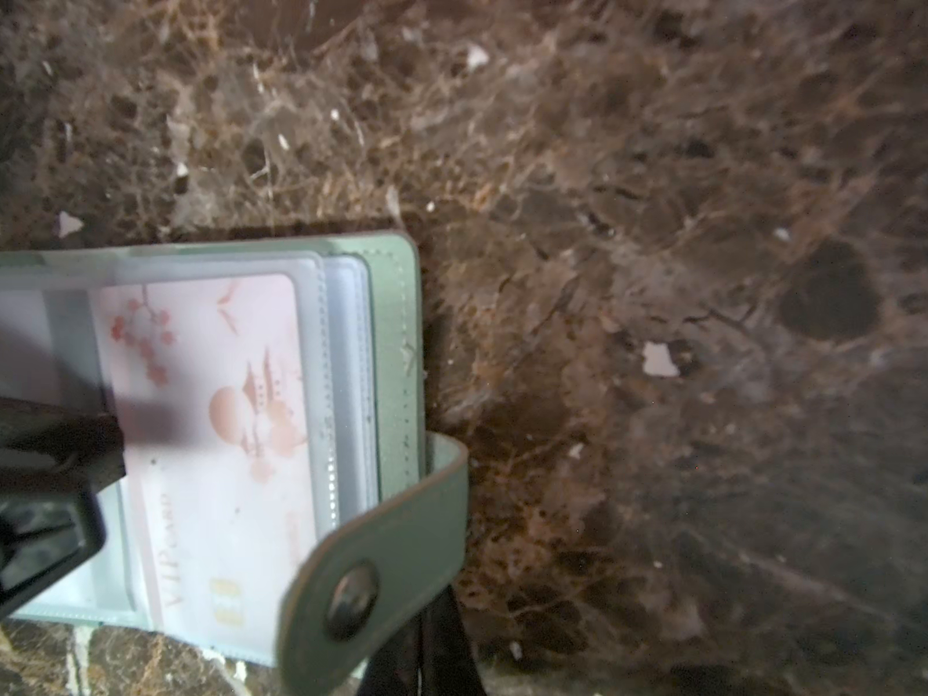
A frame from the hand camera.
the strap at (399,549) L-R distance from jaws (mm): left: 2
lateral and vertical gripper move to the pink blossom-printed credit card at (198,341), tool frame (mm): left: 49, up: 51
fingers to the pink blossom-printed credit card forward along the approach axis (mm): 21
